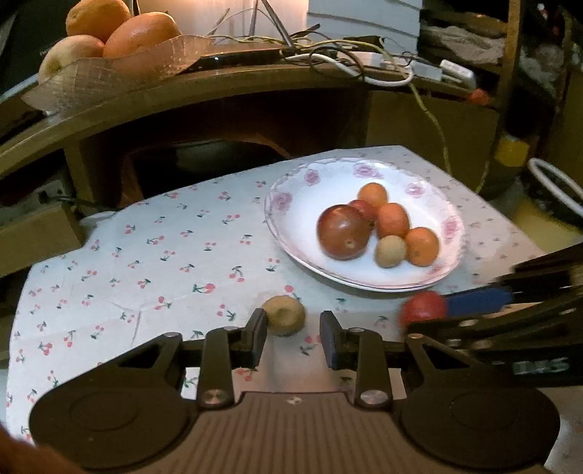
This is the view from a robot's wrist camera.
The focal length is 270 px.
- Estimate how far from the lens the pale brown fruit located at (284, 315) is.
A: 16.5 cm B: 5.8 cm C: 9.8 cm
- A
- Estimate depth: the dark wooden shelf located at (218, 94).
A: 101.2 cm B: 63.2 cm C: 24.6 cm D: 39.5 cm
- C
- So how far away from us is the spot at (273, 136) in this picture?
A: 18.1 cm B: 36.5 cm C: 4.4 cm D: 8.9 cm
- B
